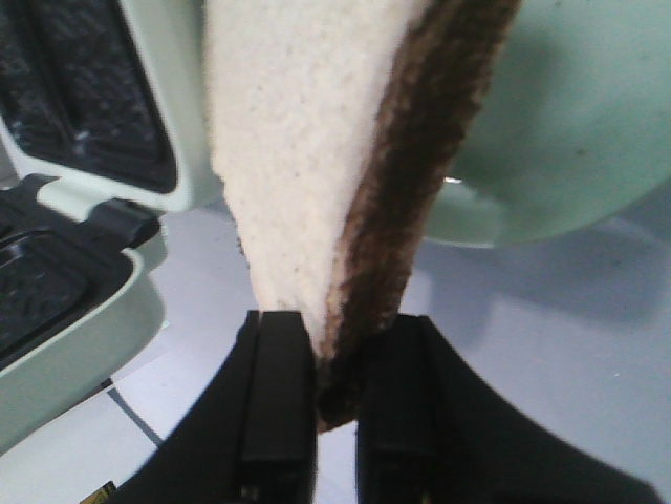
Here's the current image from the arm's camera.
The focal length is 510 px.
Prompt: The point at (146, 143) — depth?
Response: The point at (146, 143) sits about 22.8 centimeters away.

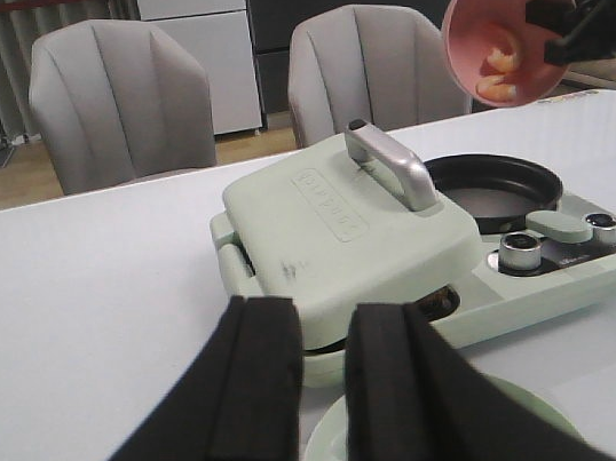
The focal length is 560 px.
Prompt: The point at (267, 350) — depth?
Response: The point at (267, 350) sits about 9.4 centimeters away.

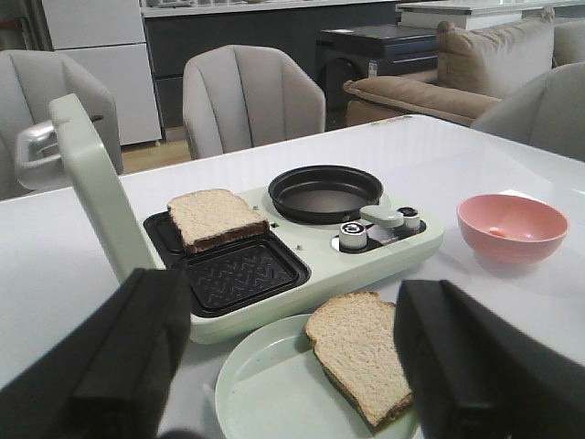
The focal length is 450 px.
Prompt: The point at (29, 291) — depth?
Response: The point at (29, 291) sits about 57.8 centimeters away.

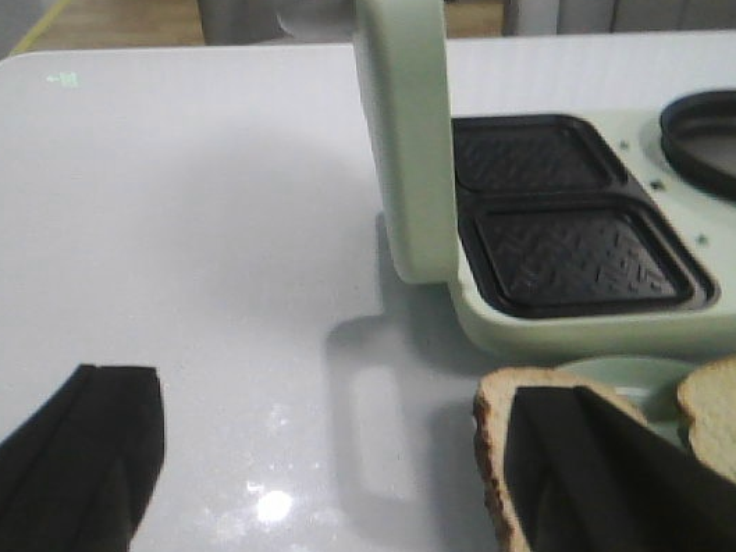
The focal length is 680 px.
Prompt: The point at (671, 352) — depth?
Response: The point at (671, 352) sits about 41.0 centimeters away.

